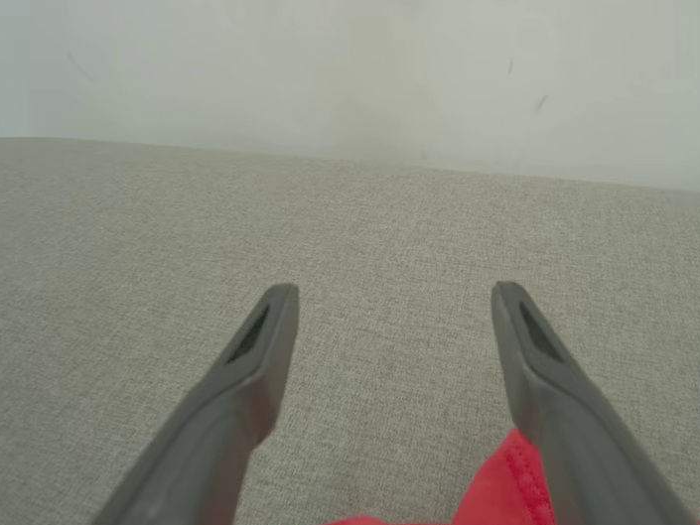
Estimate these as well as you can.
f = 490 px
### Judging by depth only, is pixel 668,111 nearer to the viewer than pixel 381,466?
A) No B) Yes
A

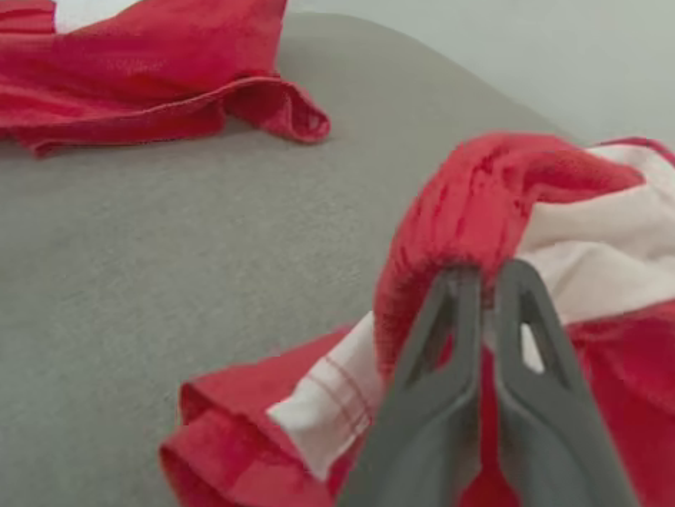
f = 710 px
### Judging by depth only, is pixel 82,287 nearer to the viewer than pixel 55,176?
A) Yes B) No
A

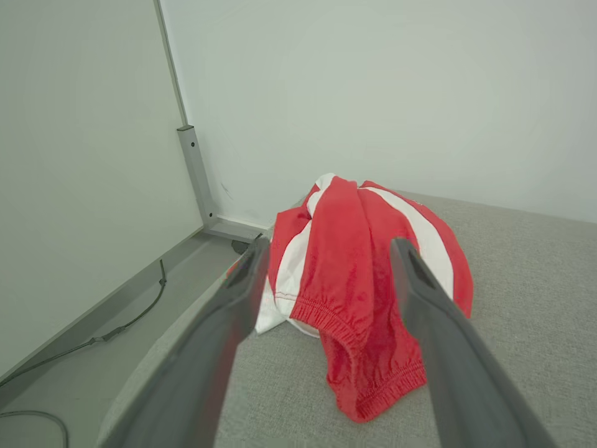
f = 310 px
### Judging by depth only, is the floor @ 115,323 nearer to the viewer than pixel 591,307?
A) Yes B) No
B

